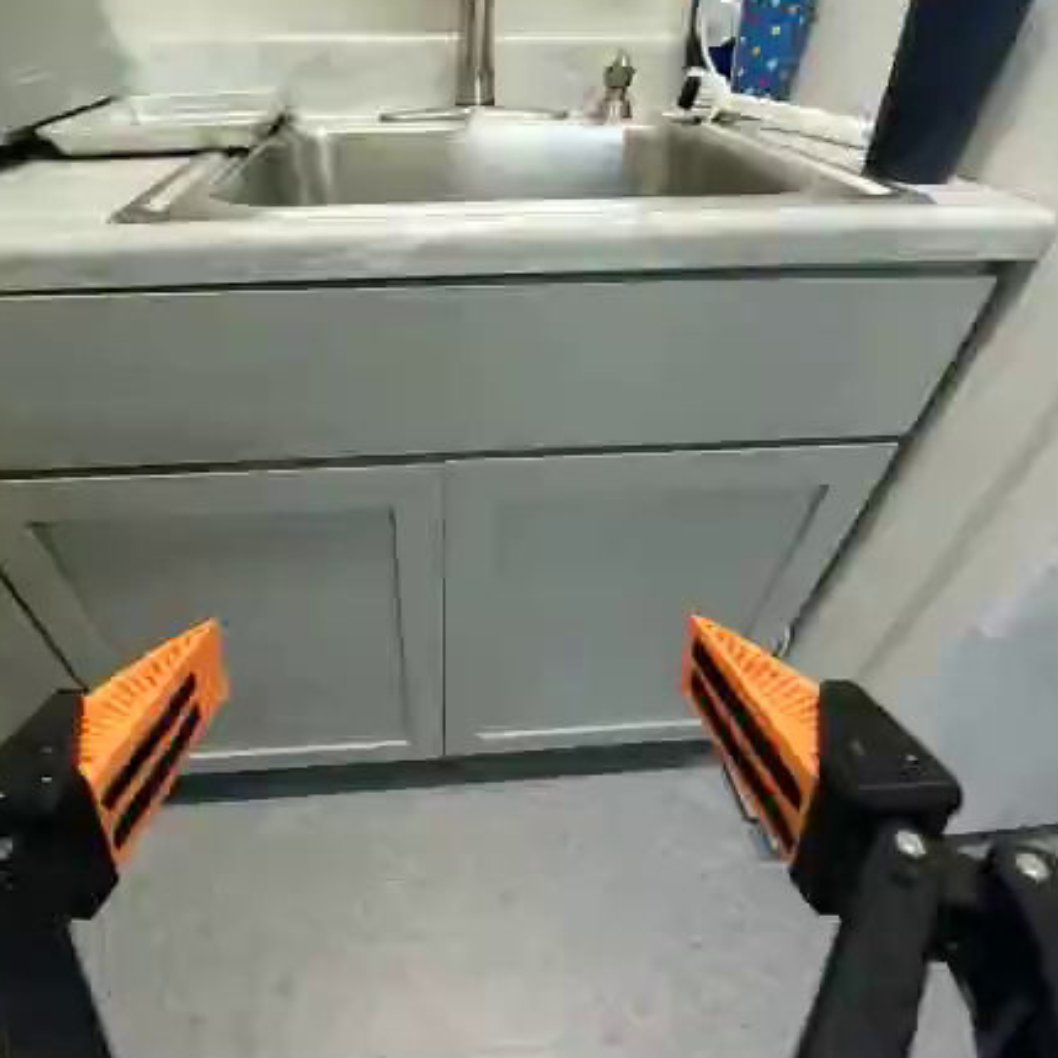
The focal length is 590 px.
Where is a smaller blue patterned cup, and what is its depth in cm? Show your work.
Location: (778, 11)
Edge pixels: (740, 34), (805, 44)
Span in pixels = √((805 − 740)² + (44 − 34)²) = 66 px
True span ≈ 8.2 cm
Depth = focal length × true span / span in pixels = 590 × 8.2 / 66 = 73.3 cm
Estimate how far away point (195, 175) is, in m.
0.535
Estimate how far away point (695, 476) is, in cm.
58.9
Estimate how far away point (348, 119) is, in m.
0.830
